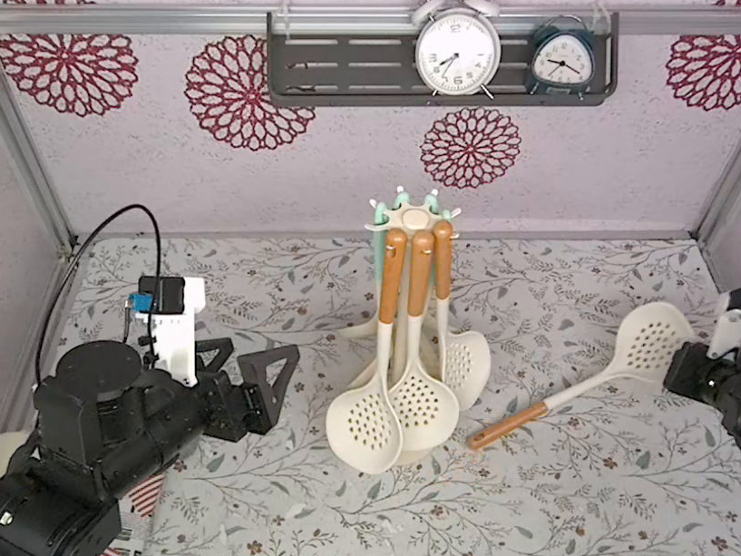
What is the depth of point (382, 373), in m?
0.809
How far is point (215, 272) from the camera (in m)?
1.188
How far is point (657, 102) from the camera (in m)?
1.077
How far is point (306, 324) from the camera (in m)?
1.114
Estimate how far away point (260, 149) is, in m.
1.135
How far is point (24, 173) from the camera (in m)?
1.125
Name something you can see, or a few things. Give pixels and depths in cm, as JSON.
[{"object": "white alarm clock", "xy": [459, 46], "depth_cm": 88.9}, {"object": "dark green alarm clock", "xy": [564, 61], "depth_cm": 91.3}]
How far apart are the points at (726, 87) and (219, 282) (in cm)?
88.0
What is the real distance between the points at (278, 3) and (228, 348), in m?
0.523
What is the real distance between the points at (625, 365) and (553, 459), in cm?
16.6
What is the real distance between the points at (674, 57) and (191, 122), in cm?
75.3
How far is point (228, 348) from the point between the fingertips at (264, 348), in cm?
4.3
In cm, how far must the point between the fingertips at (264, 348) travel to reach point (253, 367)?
9.8
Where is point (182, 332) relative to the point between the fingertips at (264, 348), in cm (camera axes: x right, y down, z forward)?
-5.5, -2.0, -9.3
